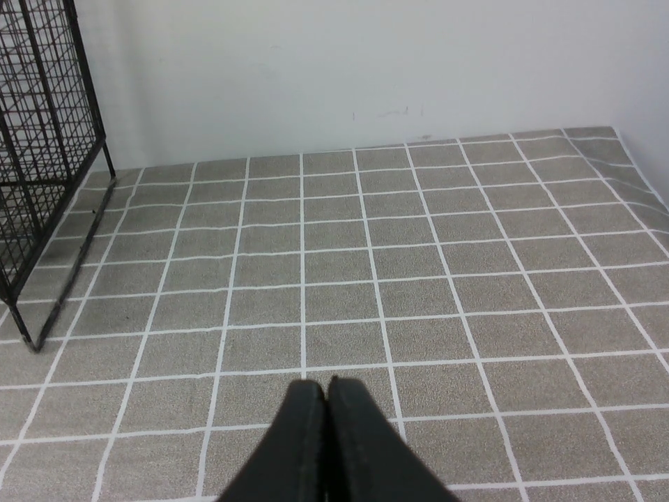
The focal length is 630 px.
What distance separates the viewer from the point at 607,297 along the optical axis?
40.1cm

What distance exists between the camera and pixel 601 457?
303 millimetres

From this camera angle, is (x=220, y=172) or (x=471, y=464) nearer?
(x=471, y=464)

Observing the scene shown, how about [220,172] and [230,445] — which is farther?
[220,172]

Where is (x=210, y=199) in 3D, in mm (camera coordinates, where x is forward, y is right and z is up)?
(532, -105, 44)

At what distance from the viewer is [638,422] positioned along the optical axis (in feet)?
1.048

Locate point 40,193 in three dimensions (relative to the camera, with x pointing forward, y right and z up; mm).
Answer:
(472, -223, 44)

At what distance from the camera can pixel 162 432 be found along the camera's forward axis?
0.326 metres

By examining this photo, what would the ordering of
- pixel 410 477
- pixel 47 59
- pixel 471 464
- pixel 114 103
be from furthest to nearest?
1. pixel 114 103
2. pixel 47 59
3. pixel 471 464
4. pixel 410 477

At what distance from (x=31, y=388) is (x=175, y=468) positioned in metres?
0.112

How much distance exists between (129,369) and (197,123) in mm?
275

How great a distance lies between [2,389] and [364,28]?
1.267 feet

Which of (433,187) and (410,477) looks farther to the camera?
(433,187)

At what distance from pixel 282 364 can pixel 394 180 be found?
0.764 feet

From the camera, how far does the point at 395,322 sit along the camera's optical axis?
390mm

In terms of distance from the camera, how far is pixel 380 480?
79mm

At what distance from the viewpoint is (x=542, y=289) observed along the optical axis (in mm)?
411

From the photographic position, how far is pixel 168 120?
565 mm

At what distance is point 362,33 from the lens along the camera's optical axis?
0.537 meters

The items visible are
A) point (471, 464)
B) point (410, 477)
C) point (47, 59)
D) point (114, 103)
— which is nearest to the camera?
point (410, 477)

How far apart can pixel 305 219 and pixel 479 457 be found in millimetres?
246

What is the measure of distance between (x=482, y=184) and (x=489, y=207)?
0.037m

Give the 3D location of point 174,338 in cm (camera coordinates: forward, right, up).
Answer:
(38.7, -9.9, -5.4)
